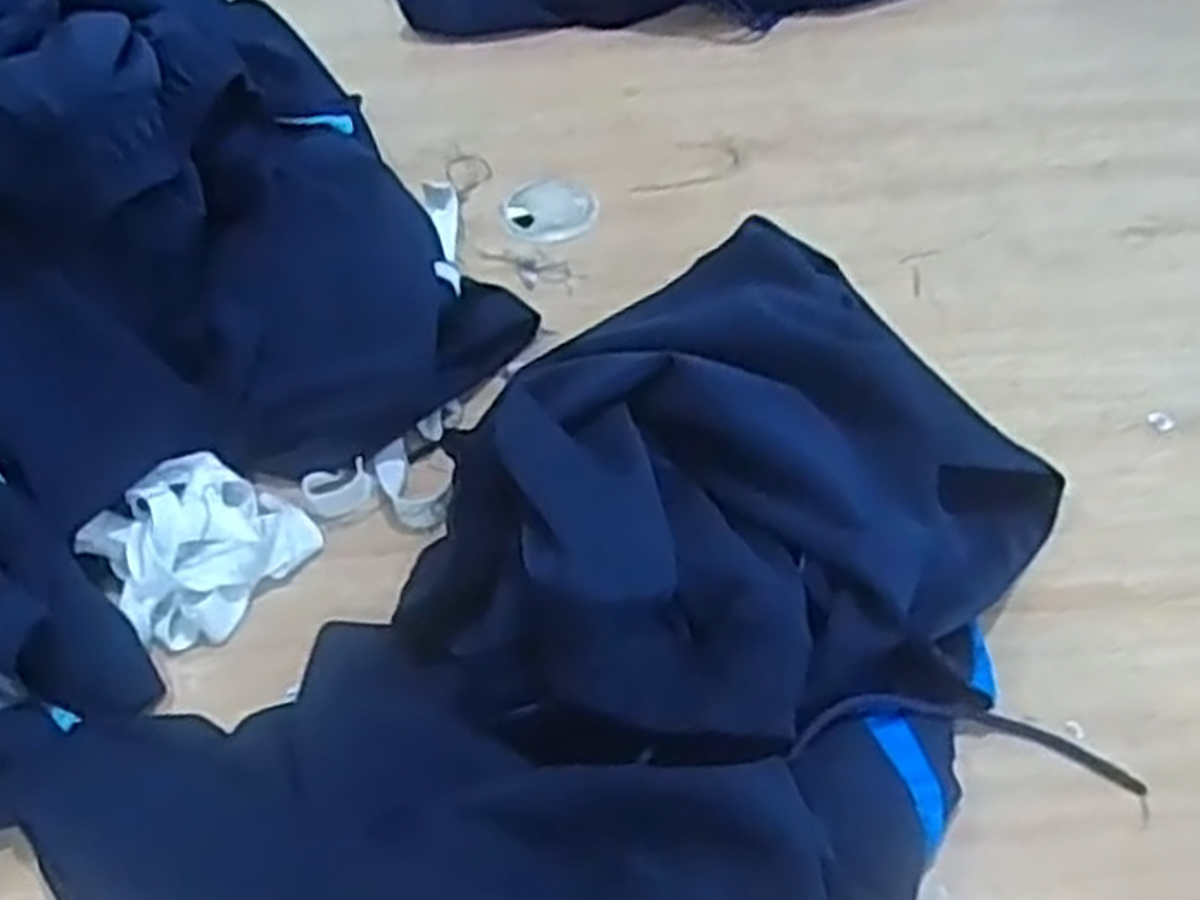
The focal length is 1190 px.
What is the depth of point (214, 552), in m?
0.591
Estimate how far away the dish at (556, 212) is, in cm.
79.5
